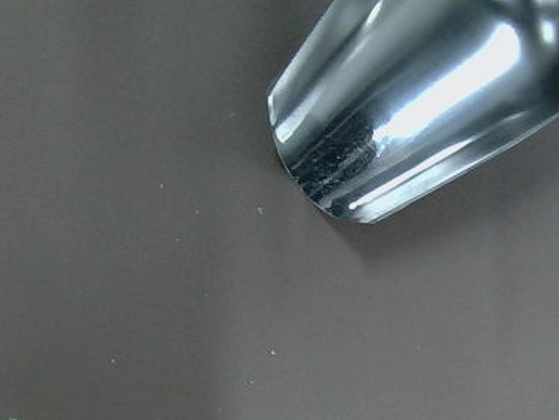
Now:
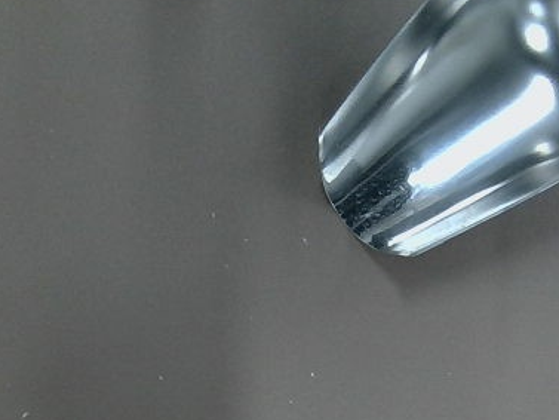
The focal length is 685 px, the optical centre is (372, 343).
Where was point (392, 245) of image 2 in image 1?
[353, 210]
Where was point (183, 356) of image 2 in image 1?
[135, 337]
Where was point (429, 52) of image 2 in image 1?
[383, 1]
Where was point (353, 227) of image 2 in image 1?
[311, 194]
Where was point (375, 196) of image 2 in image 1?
[333, 161]
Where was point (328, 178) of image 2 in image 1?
[281, 139]
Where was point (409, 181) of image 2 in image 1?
[373, 139]
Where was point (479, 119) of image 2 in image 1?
[441, 72]
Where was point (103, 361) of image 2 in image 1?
[50, 345]
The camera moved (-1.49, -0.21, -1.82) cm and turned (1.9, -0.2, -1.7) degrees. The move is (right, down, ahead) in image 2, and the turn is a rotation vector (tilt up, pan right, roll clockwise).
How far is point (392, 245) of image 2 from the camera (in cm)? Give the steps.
Match in image 1: (353, 210)
Lens distortion: small
Without the rotation = (353, 210) rotated by (-1.9, 0.2, 1.7) degrees = (359, 233)
Disparity in x = 359 − 392 = -33 px
Pixels from centre = 359 − 372 = -13 px
Depth = (focal length × move right − pixels from centre × move ahead) ÷ disparity = (685 × (-1.49) − (-13) × (-1.82)) ÷ (-33) = (-1020.65 − 23.66) ÷ (-33) = -1044.31 ÷ (-33) = 31.6 cm
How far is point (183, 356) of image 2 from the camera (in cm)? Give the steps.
Match in image 1: (135, 337)
Lens distortion: small
Without the rotation = (135, 337) rotated by (-1.9, 0.2, 1.7) degrees = (138, 353)
Disparity in x = 138 − 183 = -45 px
Pixels from centre = 138 − 372 = -234 px
Depth = (focal length × move right − pixels from centre × move ahead) ÷ disparity = (685 × (-1.49) − (-234) × (-1.82)) ÷ (-45) = (-1020.65 − 425.88) ÷ (-45) = -1446.53 ÷ (-45) = 32.1 cm
